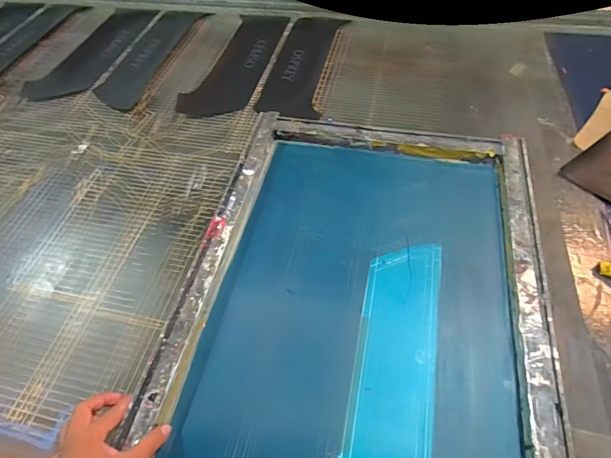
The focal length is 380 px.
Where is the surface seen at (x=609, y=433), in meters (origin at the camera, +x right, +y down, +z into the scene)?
(0.354, 0.238, 0.444)

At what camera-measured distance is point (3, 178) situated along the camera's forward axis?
754 mm

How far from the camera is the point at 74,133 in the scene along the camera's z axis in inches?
31.96

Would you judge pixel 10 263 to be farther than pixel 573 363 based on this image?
Yes

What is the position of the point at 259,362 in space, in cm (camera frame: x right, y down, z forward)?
(-6.2, 17.8, 51.0)

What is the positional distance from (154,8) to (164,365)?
1.090 meters

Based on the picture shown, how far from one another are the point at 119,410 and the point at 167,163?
17.83 inches

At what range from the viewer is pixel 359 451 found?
1.452ft

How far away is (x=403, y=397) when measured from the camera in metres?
0.473

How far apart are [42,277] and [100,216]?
0.431 ft

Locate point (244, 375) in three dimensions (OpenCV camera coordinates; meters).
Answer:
(-0.081, 0.193, 0.500)

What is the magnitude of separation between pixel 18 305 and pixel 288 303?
1.372 ft

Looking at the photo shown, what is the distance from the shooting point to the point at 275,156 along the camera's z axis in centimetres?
73.4

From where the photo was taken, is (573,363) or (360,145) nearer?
(573,363)

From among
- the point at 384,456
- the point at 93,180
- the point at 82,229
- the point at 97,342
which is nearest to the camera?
the point at 384,456

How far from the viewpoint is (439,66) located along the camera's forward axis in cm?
86.4

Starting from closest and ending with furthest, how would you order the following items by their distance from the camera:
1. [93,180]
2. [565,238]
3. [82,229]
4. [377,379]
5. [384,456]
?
[384,456] → [377,379] → [565,238] → [82,229] → [93,180]

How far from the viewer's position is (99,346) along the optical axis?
0.536m

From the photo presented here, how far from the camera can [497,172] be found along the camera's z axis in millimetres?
668

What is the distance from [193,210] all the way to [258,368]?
1.011 feet

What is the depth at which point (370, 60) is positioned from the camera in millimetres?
891

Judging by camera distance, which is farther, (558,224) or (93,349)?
(558,224)

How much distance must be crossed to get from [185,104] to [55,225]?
36.3 cm
